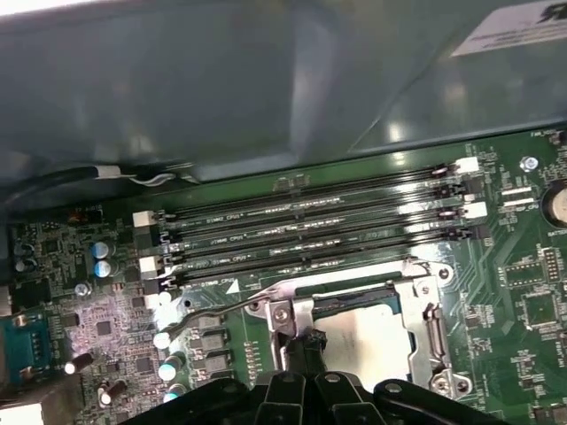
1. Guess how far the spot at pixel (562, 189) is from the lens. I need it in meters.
around 0.170 meters
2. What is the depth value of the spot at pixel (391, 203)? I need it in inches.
around 6.8 inches
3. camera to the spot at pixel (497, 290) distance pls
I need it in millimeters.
around 174 millimeters
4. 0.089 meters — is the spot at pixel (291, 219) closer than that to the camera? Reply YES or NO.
NO
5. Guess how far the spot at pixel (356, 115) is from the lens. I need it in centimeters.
around 10.9 centimeters
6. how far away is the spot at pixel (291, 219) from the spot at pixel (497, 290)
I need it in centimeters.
around 10.9 centimeters
